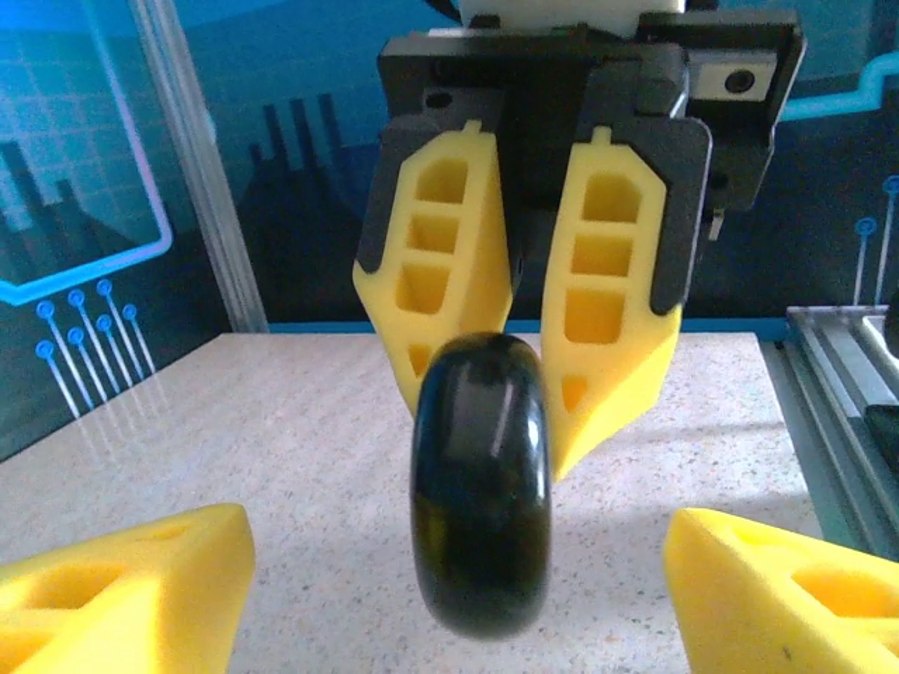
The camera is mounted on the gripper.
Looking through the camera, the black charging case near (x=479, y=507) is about 7cm away.
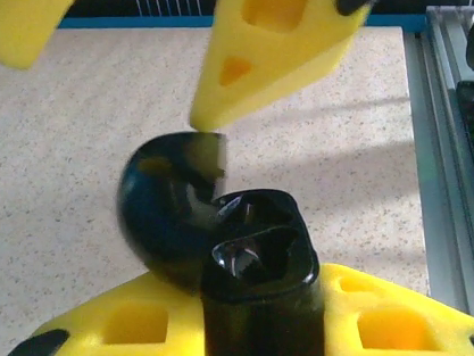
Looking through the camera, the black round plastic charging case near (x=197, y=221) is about 7cm away.
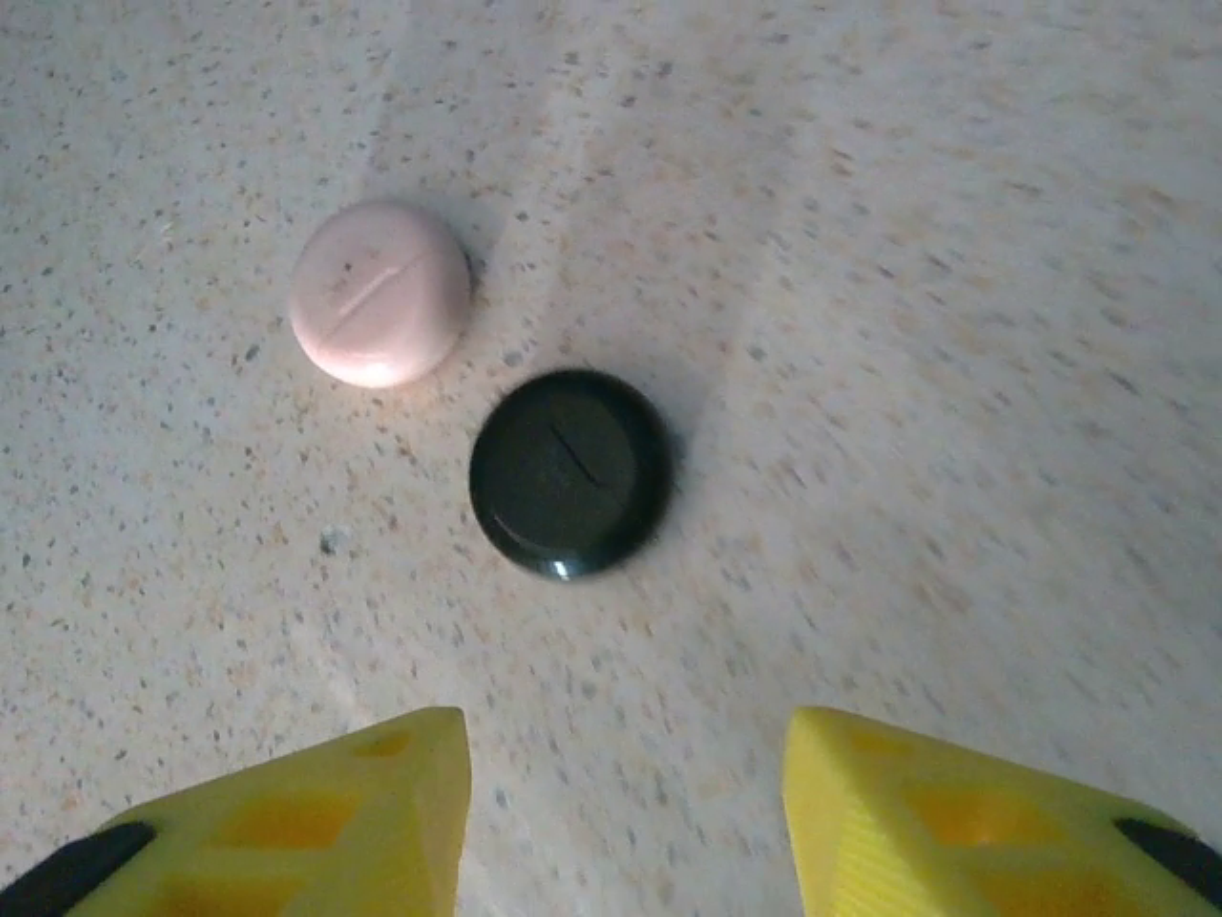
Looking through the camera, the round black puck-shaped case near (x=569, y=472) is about 17cm away.
